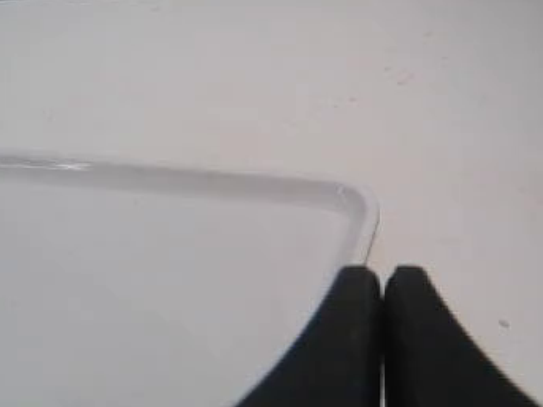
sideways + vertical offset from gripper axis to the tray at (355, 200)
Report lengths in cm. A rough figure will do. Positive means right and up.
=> -1, -10
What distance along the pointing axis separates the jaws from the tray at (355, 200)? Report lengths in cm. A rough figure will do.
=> 29
